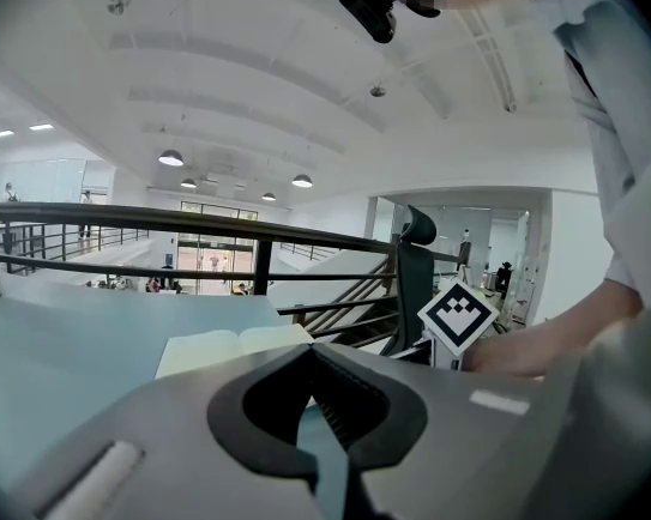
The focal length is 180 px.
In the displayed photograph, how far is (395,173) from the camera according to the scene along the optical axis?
3636mm

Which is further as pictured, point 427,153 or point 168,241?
point 168,241

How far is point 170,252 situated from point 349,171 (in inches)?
285.21

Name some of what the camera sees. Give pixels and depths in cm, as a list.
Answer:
- notebook (231, 343): 31.5 cm

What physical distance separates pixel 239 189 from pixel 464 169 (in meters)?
6.494

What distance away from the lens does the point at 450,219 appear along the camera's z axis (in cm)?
424.4

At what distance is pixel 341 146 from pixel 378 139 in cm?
115.7

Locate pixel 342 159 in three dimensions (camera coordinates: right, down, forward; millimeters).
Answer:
(539, -2997, 5025)

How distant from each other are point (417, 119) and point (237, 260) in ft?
25.374

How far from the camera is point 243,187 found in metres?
5.849

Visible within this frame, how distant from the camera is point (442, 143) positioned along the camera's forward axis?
8.855 ft

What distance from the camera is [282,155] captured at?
4927 millimetres

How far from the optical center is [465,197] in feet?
11.192

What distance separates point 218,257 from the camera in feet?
22.411

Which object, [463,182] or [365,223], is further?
[365,223]

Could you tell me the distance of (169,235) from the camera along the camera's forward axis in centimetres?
565.8

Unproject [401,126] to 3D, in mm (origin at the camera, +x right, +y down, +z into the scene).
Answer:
(1707, -2904, 3317)

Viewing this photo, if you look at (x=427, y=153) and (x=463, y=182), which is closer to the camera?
(x=463, y=182)
